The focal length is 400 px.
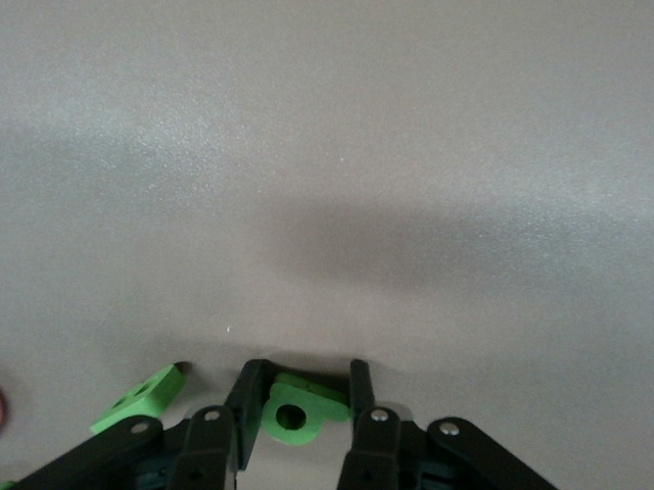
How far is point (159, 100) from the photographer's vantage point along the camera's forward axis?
0.144 m

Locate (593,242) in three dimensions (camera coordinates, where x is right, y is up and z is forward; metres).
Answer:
(0.102, 0.003, 0.152)

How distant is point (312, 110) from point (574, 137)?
98 millimetres

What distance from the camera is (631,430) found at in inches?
6.36

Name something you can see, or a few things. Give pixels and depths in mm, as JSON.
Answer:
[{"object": "green letter", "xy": [297, 417], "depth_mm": 154}]

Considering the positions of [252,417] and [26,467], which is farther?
[26,467]

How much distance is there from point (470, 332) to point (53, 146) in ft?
0.571

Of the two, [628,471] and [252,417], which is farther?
[628,471]

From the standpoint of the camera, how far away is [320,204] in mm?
149

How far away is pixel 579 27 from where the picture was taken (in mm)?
142

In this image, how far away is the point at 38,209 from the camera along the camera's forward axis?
5.87 inches

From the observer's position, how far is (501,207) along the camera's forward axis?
0.491 ft

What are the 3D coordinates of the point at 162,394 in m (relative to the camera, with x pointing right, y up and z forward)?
(-0.060, -0.052, 0.141)

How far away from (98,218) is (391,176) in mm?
112

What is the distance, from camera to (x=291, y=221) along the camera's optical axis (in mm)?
150

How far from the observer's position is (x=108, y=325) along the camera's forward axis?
155 mm

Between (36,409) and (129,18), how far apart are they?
6.16 inches
